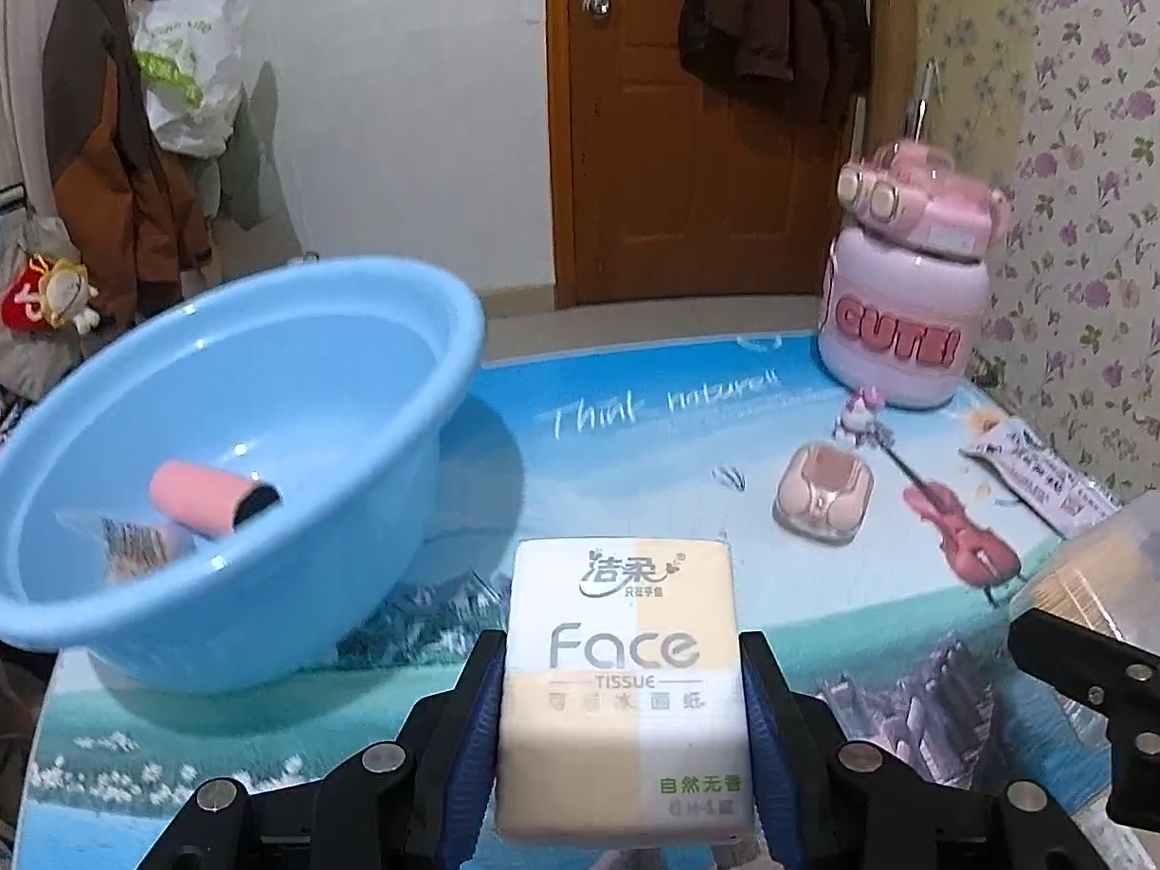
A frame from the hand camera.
1. After a quarter turn to the right, which edge would the pink roll be closer to, the bottom or top?
Top
2. As the camera sees it, on which side, right or left, is the Face tissue pack free to be touched without a sideways swipe also catching the pink roll?
Right
3. Suppose the picture is drawn on a screen starting at its top row. Which shows up first, the Face tissue pack or the pink roll?
The pink roll
4. Would the pink roll take up less of the picture if it were relocated to the Face tissue pack's position?
No
5. Scanning sideways across the image, starting from which edge, right or left, would the blue basin at pixel x=320, y=377 turn up later?
Right
